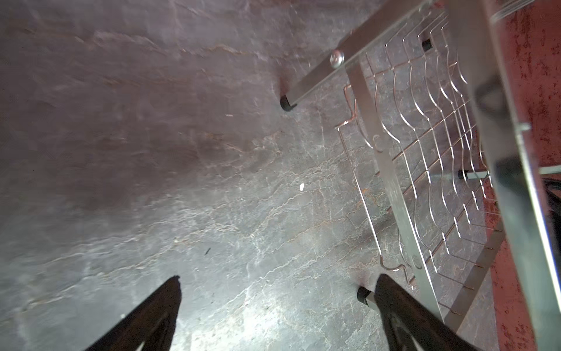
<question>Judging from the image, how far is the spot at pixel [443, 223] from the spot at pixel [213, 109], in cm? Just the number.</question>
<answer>39.8</answer>
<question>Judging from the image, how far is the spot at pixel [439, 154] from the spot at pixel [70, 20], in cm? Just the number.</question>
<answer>47.6</answer>
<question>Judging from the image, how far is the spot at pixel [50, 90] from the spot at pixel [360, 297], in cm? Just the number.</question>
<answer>32.8</answer>
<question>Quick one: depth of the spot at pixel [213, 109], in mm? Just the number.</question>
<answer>173</answer>
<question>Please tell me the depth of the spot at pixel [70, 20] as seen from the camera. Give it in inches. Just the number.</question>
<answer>5.2</answer>
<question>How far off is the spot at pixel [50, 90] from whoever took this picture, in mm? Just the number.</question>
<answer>127</answer>
